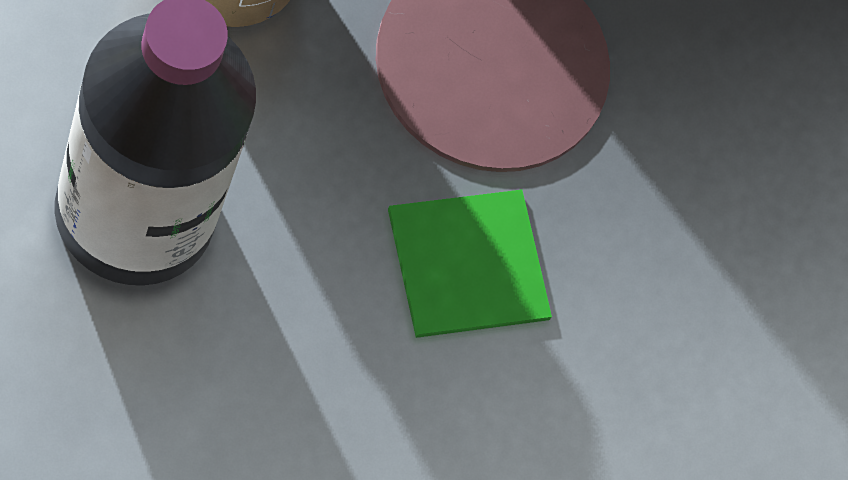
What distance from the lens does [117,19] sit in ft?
4.95

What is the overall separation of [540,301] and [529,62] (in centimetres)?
10.8

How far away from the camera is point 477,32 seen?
1534mm

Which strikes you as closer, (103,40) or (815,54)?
(103,40)

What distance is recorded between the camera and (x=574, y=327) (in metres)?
1.50

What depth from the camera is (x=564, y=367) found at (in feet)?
4.88

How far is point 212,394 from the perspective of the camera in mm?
1454

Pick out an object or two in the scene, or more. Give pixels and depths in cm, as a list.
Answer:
- tile (469, 263): 149.3 cm

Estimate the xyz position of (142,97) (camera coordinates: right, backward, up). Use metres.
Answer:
(-0.103, -1.346, 0.052)

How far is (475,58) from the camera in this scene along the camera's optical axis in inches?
60.20

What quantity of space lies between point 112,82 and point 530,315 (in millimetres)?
226

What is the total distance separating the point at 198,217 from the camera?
4.649ft

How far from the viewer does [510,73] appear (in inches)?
60.21

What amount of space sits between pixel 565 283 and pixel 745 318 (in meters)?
0.08

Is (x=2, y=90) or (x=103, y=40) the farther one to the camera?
(x=2, y=90)

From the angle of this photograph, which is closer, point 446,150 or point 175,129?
point 175,129

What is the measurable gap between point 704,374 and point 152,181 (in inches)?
10.30

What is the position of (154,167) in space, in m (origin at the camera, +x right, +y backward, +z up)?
(-0.100, -1.361, 0.027)
